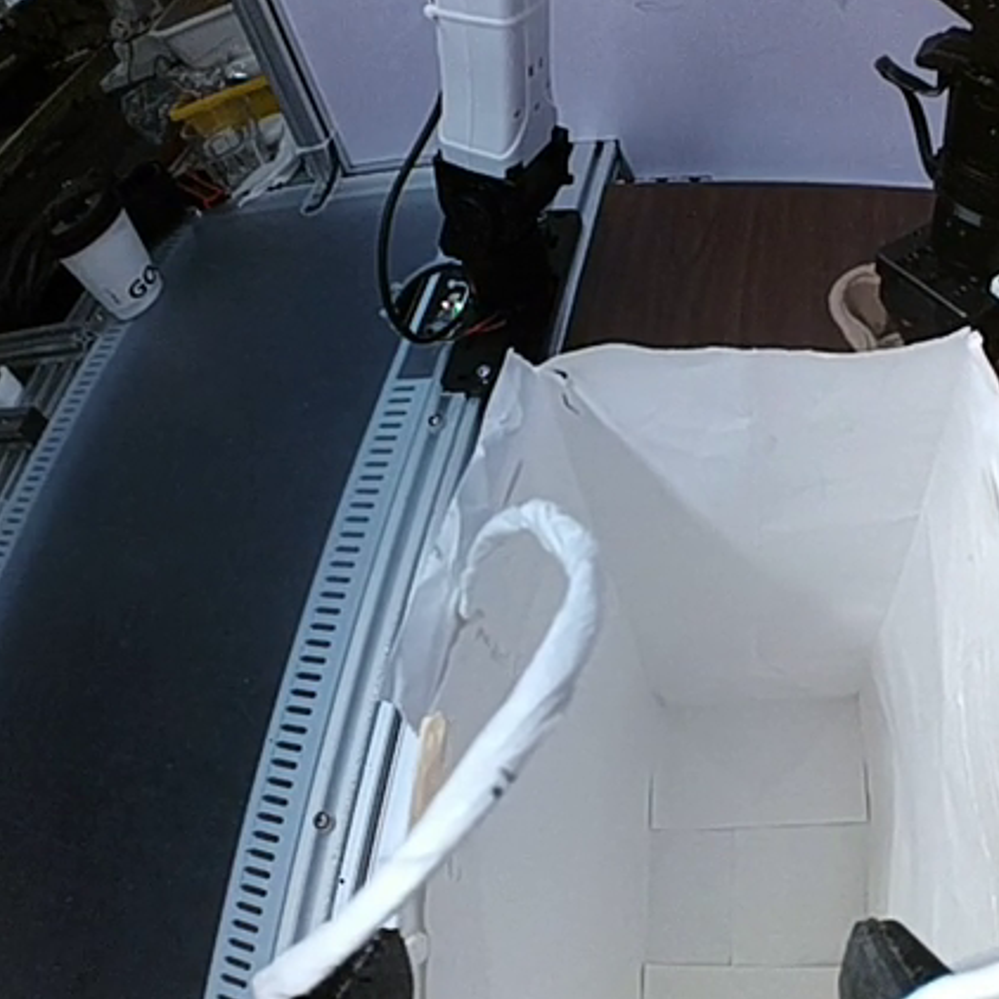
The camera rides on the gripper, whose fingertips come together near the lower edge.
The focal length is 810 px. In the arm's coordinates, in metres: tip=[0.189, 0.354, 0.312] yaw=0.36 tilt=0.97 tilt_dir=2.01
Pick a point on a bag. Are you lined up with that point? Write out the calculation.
Bag: at (756, 630)
Where the gripper would land if lowered vertically: (696, 981)
Offset right in the picture ≈ 0.034 m
Offset up in the picture ≈ 0.136 m
Picture right, in the arm's axes = (cos(yaw), sin(yaw)) = (cos(0.36), sin(0.36)) = (0.936, 0.352)
Picture up, in the arm's axes = (-sin(yaw), cos(yaw)) = (-0.352, 0.936)
Move = offset right × picture right + offset up × picture up = 0.034 × (0.936, 0.352) + 0.136 × (-0.352, 0.936) = (-0.016, 0.139) m
Target = tip + move = (0.189, 0.354) + (-0.016, 0.139) = (0.173, 0.493) m
Length of the move = √((-0.016)² + 0.139²) = 0.140 m
Lined up (within 0.02 m)? 0.140 ≥ 0.02, so no
